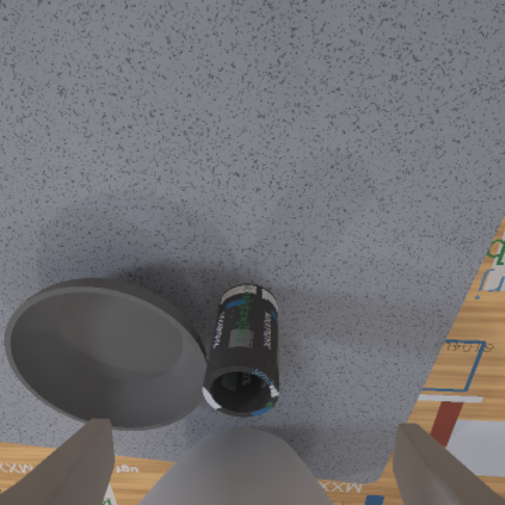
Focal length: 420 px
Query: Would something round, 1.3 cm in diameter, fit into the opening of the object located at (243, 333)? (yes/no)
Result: Yes.
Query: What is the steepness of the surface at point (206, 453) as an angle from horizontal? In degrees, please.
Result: 59°.
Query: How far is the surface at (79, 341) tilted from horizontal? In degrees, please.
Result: 0°.
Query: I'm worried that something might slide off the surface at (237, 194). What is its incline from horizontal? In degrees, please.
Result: 0°.
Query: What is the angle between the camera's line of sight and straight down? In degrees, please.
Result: 33°.
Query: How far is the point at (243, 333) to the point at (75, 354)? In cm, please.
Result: 11.6 cm.
